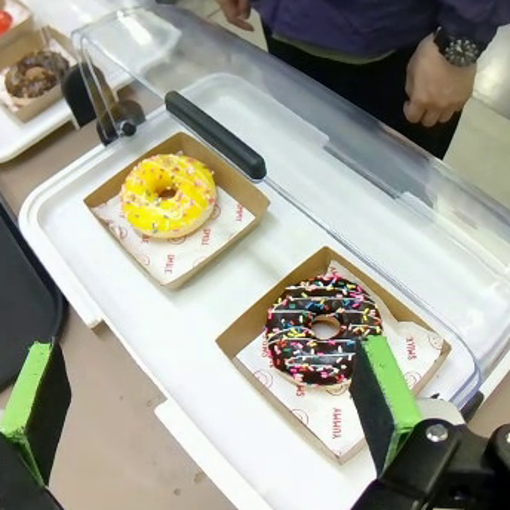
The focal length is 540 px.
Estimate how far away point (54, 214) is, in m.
0.552
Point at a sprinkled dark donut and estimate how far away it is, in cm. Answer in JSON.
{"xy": [37, 73], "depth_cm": 67.9}
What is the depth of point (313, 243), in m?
0.499
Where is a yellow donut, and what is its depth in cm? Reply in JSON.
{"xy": [169, 191], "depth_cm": 52.6}
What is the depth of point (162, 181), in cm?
52.5
